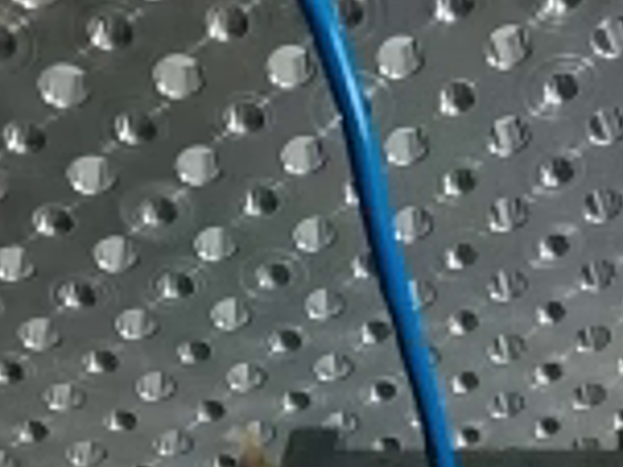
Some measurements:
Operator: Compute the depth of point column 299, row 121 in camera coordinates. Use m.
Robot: approximately 0.241 m
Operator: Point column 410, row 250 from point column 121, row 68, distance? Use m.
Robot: approximately 0.070 m
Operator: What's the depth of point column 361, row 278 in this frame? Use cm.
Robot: approximately 26.8 cm
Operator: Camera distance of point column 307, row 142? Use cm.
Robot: approximately 24.4 cm
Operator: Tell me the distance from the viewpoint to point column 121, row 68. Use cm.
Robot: approximately 23.3 cm
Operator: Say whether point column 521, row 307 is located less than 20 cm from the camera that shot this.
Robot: no
